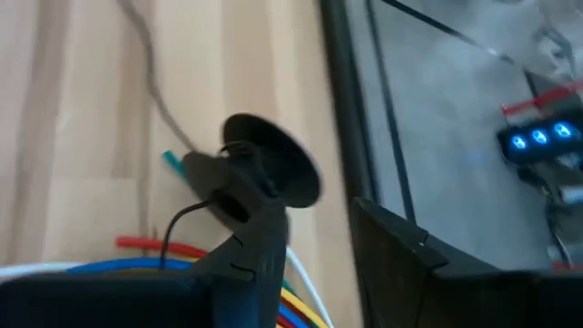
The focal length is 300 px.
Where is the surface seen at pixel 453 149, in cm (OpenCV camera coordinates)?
(103.3, -7.5, 185.5)

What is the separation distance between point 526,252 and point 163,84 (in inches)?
101.71

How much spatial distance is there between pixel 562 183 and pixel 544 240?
0.628 meters

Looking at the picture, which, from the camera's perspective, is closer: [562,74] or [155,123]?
[155,123]

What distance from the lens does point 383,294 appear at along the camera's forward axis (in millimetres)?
79

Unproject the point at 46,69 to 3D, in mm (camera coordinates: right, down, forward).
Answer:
(-129, -49, 155)

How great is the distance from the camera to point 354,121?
0.246 metres

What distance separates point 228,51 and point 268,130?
0.332ft

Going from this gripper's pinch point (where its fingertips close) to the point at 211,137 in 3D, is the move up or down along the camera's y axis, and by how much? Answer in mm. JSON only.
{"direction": "up", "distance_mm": 35}

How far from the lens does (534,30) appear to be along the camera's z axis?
3241 millimetres

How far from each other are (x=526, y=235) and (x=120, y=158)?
2650 mm

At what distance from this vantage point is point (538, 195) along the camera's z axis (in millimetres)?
2324

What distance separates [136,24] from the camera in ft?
0.612

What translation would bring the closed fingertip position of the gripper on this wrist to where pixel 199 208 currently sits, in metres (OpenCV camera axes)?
(-0.064, 0.009, 0.065)

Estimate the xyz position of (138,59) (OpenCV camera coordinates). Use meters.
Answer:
(-0.094, -0.063, 0.181)

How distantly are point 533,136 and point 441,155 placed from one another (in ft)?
2.523

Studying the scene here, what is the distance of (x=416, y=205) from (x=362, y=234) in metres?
1.591

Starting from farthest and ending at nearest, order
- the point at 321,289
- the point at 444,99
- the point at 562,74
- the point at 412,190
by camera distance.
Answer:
the point at 562,74, the point at 444,99, the point at 412,190, the point at 321,289

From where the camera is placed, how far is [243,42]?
8.92 inches

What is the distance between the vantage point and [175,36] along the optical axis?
0.650 feet

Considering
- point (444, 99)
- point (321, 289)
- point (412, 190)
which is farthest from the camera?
point (444, 99)

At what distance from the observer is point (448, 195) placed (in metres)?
1.705

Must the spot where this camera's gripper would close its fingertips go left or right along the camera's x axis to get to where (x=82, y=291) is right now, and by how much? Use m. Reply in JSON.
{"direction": "left", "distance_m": 0.034}

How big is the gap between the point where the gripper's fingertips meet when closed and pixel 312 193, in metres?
0.044

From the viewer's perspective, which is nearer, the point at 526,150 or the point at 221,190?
the point at 221,190

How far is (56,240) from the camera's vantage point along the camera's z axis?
0.453 feet
